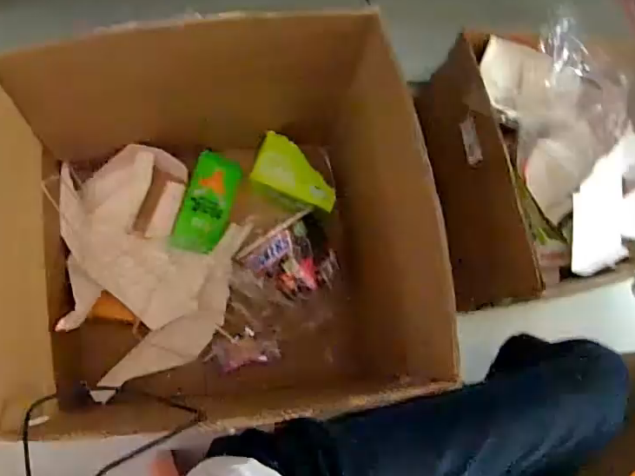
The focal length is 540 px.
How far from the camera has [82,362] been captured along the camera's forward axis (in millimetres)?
805

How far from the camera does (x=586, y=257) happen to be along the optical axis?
0.67 meters

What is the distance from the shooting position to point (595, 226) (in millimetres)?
678

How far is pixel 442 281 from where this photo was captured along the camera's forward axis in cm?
56.6

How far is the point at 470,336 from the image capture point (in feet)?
3.24

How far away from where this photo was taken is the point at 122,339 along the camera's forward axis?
0.83 m

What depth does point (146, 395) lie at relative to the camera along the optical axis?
829 mm

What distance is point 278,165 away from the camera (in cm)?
91.5

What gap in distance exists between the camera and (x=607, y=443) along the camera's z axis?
1.619 ft
